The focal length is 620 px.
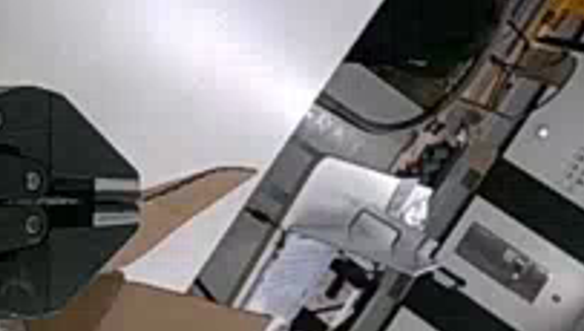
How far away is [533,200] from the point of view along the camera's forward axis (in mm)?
9229

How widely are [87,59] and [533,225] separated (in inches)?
381.03

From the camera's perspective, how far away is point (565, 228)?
8980 millimetres

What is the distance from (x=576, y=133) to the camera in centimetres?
909.7

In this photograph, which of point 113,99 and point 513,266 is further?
point 513,266

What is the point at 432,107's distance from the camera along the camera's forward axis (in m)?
1.398

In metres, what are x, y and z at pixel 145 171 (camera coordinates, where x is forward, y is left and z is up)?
(0.440, 0.096, -0.005)

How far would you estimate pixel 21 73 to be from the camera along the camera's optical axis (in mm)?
320

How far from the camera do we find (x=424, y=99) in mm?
1395

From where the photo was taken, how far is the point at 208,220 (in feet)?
1.784

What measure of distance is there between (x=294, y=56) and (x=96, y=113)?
7.37 inches

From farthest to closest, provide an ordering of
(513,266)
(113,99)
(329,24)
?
(513,266)
(329,24)
(113,99)

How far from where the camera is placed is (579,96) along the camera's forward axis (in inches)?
359.61

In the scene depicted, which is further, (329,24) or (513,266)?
(513,266)

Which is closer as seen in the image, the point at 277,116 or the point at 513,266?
the point at 277,116

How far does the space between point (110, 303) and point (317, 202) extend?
90.7cm

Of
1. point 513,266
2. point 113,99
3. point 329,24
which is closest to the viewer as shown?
point 113,99

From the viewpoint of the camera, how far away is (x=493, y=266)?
30.520 feet

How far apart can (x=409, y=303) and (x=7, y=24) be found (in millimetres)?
9839

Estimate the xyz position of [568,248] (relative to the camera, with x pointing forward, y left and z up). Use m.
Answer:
(8.912, -4.197, -1.264)

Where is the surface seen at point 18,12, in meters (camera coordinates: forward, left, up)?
(0.301, 0.119, 0.067)

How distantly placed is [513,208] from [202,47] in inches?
378.49

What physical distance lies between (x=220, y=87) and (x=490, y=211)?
9523 millimetres
